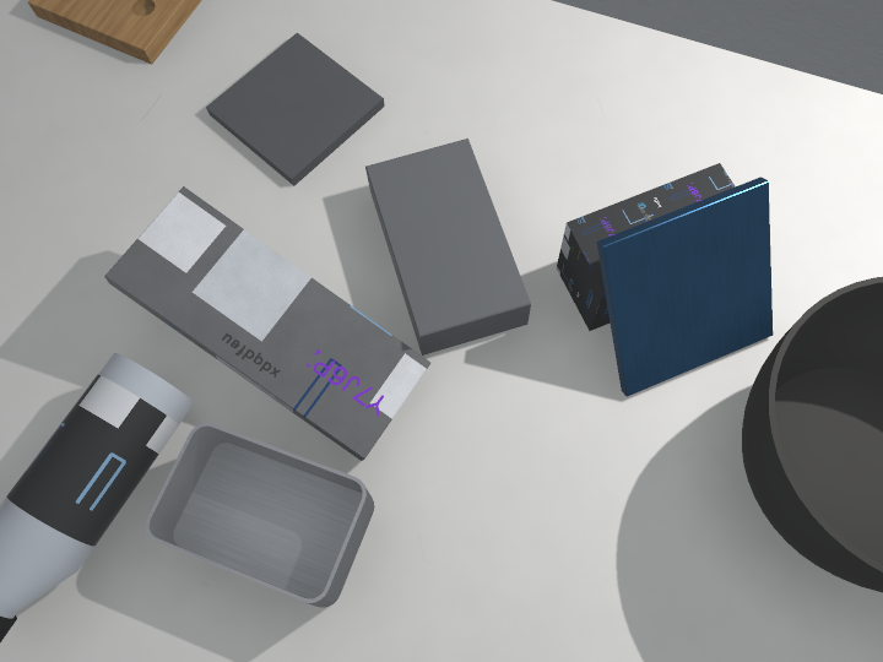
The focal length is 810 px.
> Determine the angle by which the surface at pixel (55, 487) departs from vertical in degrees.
about 81°
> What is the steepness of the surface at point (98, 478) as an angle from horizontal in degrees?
about 43°
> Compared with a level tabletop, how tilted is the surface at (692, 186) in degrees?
about 0°
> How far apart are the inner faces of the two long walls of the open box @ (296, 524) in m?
about 0.06 m
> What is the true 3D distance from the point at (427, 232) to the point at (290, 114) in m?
about 0.15 m
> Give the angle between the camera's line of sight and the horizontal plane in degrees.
about 68°
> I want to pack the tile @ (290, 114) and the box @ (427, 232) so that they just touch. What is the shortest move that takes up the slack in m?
about 0.04 m
